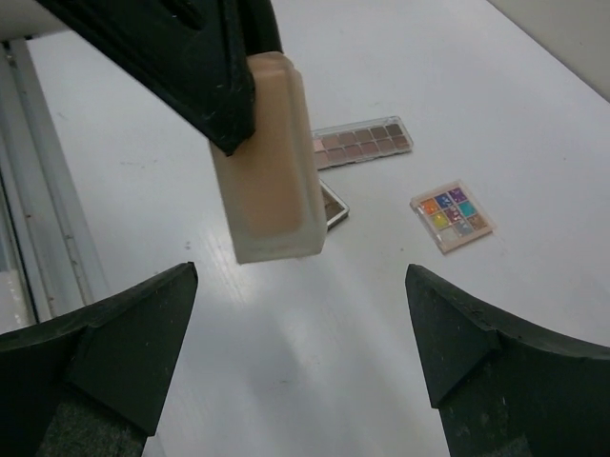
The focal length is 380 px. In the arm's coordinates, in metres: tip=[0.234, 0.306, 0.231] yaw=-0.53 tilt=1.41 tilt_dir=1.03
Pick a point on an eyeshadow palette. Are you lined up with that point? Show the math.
Eyeshadow palette: at (360, 142)
Spot straight below the gripper: (298, 273)
Offset right in the picture ≈ 0.076 m
Offset up in the picture ≈ 0.264 m
Picture right, in the arm's axes = (cos(yaw), sin(yaw)) = (cos(-0.53), sin(-0.53)) = (0.863, -0.506)
Picture up, in the arm's axes = (-sin(yaw), cos(yaw)) = (0.506, 0.863)
Move = offset right * picture right + offset up * picture up = 0.076 * (0.863, -0.506) + 0.264 * (0.506, 0.863) = (0.199, 0.189) m
Goal = tip + move = (0.234, 0.306) + (0.199, 0.189) = (0.433, 0.495) m
Distance to move = sqrt(0.199^2 + 0.189^2) = 0.274 m
Lined up (within 0.02 m)? 0.274 >= 0.02, so no
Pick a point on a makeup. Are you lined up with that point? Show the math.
Makeup: at (337, 211)
Spot straight below the gripper: (298, 273)
Offset right in the picture ≈ 0.045 m
Offset up in the picture ≈ 0.161 m
Picture right, in the arm's axes = (cos(yaw), sin(yaw)) = (cos(-0.53), sin(-0.53)) = (0.863, -0.506)
Picture up, in the arm's axes = (-sin(yaw), cos(yaw)) = (0.506, 0.863)
Move = offset right * picture right + offset up * picture up = 0.045 * (0.863, -0.506) + 0.161 * (0.506, 0.863) = (0.120, 0.116) m
Goal = tip + move = (0.234, 0.306) + (0.120, 0.116) = (0.354, 0.422) m
Distance to move = sqrt(0.120^2 + 0.116^2) = 0.167 m
Lined up (within 0.02 m)? 0.167 >= 0.02, so no
